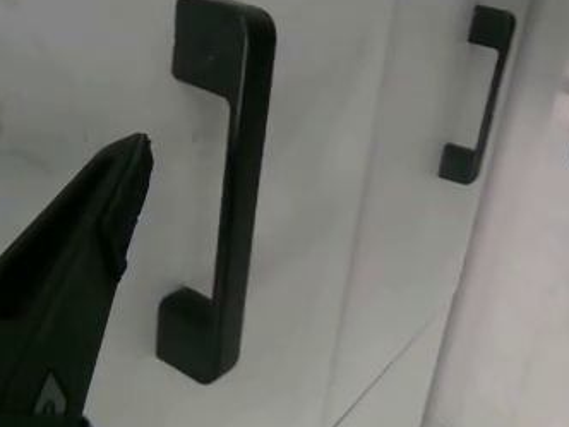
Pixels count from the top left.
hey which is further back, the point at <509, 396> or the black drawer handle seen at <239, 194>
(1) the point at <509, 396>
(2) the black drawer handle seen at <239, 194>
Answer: 1
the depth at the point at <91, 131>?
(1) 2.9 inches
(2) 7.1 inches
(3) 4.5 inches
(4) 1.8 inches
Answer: 3
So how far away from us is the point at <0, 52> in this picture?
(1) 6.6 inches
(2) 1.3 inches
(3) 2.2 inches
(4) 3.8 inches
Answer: 4
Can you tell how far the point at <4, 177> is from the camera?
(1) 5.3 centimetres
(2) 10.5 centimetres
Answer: 2
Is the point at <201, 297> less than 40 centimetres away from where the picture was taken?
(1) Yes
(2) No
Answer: 1
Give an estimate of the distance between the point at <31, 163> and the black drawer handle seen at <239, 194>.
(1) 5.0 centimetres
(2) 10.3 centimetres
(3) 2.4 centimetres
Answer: 1
